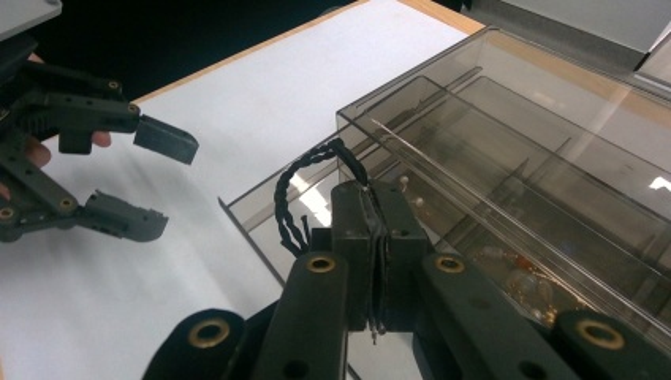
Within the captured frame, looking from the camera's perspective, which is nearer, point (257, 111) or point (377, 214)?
point (377, 214)

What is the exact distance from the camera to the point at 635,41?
4.193 feet

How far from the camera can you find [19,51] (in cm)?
17.6

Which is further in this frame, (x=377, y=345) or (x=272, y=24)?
(x=272, y=24)

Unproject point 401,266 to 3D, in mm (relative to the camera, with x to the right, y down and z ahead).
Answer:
(15, 18, 78)

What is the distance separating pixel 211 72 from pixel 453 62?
0.27 metres

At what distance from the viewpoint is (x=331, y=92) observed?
34.9 cm

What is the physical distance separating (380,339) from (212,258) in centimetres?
12.9

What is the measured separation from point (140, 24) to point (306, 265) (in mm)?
557

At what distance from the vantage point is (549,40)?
1.46 meters

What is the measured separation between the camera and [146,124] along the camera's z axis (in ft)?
0.73

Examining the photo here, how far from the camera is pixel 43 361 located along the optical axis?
21.2cm

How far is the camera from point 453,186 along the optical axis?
145 mm

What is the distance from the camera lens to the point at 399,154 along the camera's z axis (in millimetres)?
158

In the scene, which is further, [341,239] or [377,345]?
[377,345]

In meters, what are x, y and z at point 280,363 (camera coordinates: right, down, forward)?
(-0.008, 0.024, 0.048)

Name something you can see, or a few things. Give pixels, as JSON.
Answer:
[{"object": "thin black twisted cord", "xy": [282, 200]}]

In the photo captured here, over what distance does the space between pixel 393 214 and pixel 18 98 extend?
0.22 meters
